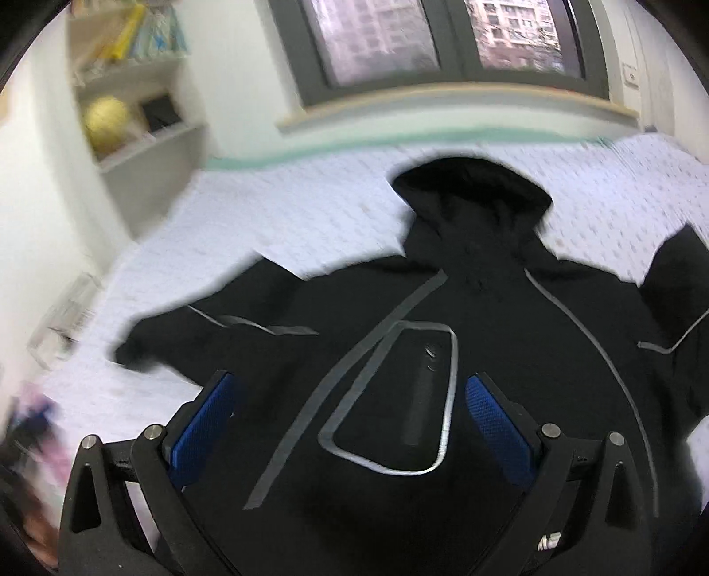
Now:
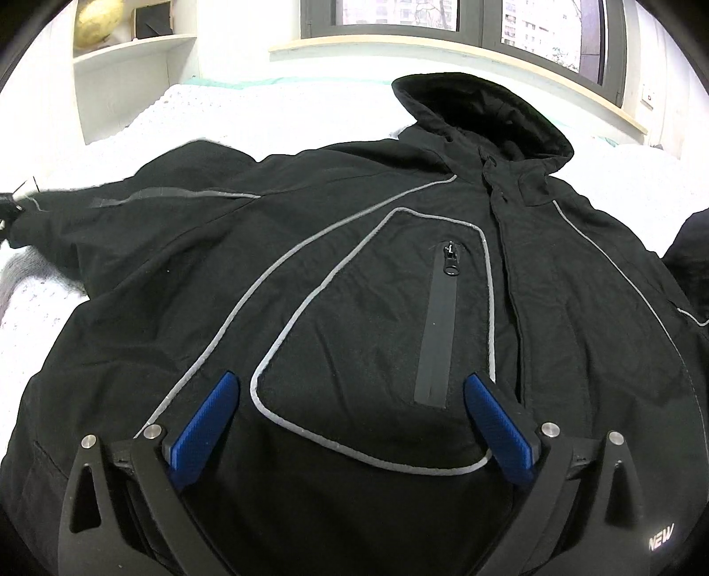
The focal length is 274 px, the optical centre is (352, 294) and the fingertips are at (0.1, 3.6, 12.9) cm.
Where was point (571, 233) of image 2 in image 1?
[538, 301]
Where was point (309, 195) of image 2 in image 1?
[342, 321]
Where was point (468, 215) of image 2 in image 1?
[449, 312]
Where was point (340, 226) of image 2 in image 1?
[363, 348]
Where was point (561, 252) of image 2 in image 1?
[526, 325]
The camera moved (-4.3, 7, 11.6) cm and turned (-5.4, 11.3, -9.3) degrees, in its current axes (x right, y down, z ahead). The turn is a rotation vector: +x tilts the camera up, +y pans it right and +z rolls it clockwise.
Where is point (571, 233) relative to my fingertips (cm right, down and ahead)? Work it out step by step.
Match in image 1: (538, 301)
Lens distortion: too large to triangulate
Estimated depth ~ 18.2 cm
Right of the camera ~ 19.7 cm
Down from the camera ~ -5.5 cm
From the fingertips = (right, down, depth) - fingertips = (19.7, -5.5, 18.2) - (0.1, 3.6, 12.9) = (19.6, -9.1, 5.3) cm
If I closed now, would that point be between the fingertips? no
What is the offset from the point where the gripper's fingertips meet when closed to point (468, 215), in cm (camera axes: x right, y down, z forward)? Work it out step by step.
Match in image 1: (449, 312)
Lens distortion: too large to triangulate
Estimated depth ~ 19.2 cm
Right of the camera ~ 9.0 cm
Down from the camera ~ -6.1 cm
From the fingertips = (right, down, depth) - fingertips = (9.0, -6.1, 19.2) - (0.1, 3.6, 12.9) = (8.9, -9.7, 6.3) cm
If I closed now, would that point be between the fingertips? no
